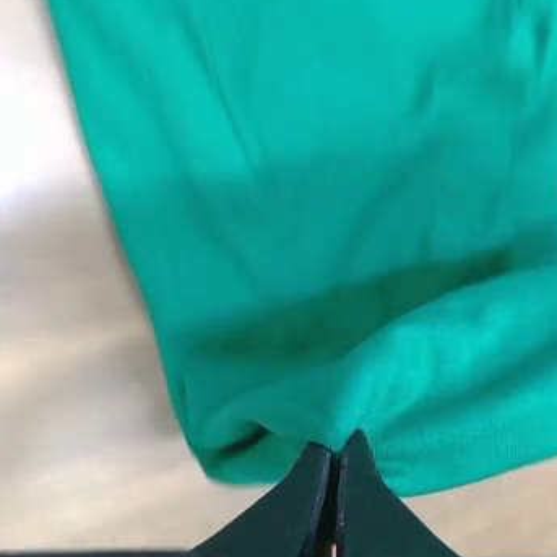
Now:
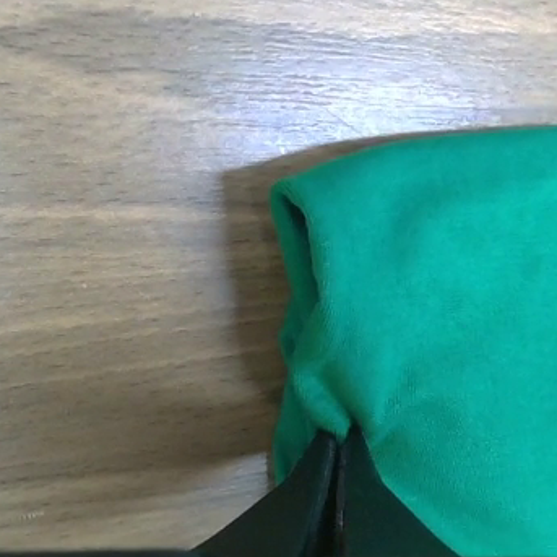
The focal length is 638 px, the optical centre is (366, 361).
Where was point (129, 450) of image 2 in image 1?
out of view
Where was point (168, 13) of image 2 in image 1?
out of view
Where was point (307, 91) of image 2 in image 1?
out of view
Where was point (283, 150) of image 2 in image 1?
out of view
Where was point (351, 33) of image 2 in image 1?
out of view
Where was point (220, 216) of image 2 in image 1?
out of view
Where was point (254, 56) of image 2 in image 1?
out of view
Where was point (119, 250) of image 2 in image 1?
out of view
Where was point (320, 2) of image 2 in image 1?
out of view
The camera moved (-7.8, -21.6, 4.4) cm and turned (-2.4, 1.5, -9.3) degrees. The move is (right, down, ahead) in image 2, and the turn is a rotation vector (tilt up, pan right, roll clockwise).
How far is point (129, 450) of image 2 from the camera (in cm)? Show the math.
In image 1: out of view, so can't triangulate
Depth by eye ≈ 14.0 cm
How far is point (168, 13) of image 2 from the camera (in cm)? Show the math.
In image 1: out of view, so can't triangulate
Depth by eye ≈ 11.7 cm
